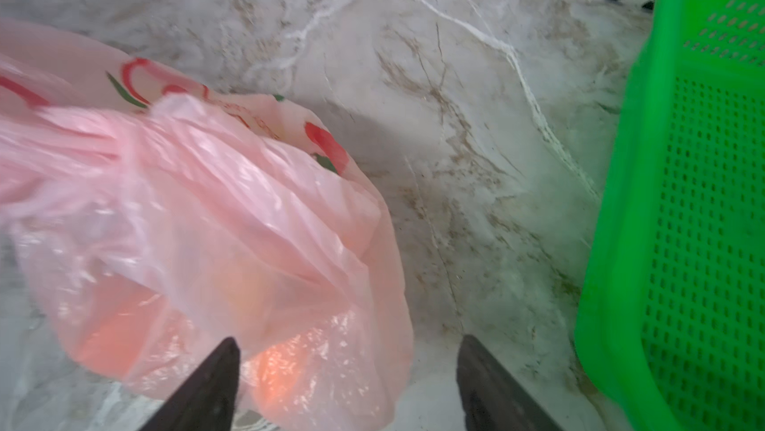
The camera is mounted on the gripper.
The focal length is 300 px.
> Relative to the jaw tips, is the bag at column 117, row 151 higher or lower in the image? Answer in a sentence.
The bag at column 117, row 151 is higher in the image.
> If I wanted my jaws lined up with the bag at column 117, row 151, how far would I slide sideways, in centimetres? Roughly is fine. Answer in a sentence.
Laterally, the bag at column 117, row 151 lies away from the gripper tips by 10 cm to the left.
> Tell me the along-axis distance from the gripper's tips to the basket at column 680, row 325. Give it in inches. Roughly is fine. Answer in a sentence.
Along where the gripper points, the separation between its tips and the basket at column 680, row 325 is 3 in.
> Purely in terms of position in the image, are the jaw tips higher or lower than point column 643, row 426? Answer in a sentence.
In the image, the jaw tips appear higher than point column 643, row 426.
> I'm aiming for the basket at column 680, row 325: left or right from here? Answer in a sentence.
Relative to the gripper, the basket at column 680, row 325 is on the right.
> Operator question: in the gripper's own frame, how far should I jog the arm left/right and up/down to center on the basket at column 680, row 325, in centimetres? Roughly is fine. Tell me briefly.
Go 23 cm to the right and 9 cm down.
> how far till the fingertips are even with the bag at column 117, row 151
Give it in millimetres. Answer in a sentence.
The axial distance from the jaws to the bag at column 117, row 151 is 54 mm.
